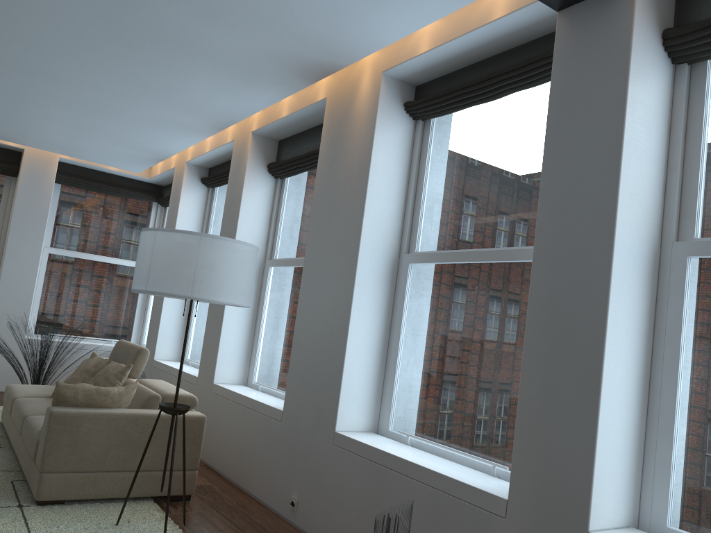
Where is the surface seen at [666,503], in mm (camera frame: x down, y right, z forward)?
(930, 1218, 2414)

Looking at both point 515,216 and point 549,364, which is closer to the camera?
point 549,364

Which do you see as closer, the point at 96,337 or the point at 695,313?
the point at 695,313

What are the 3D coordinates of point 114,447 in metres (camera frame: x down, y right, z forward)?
(1.16, -1.54, 3.94)

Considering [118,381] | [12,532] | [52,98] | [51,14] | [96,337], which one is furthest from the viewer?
[96,337]

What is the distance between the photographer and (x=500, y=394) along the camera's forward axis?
10.5 ft

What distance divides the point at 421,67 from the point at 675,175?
181 centimetres

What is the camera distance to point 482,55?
362 centimetres

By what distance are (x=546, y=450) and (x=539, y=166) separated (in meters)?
1.51

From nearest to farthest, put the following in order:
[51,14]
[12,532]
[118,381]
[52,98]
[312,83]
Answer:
[12,532] < [51,14] < [312,83] < [118,381] < [52,98]

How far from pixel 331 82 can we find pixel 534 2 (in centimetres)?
190

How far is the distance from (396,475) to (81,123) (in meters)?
4.87

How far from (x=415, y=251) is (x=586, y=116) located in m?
1.61

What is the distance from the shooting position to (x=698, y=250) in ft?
8.11

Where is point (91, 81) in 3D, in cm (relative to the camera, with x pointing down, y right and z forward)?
(-148, -211, 493)

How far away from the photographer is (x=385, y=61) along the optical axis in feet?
13.2

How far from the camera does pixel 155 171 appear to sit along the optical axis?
833 cm

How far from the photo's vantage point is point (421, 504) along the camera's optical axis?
3.07 m

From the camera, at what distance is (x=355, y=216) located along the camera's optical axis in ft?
13.2

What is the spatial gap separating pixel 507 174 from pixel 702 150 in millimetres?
1070

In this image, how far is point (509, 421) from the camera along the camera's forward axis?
3.12m

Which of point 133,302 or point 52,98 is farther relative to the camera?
point 133,302

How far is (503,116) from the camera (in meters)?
3.57
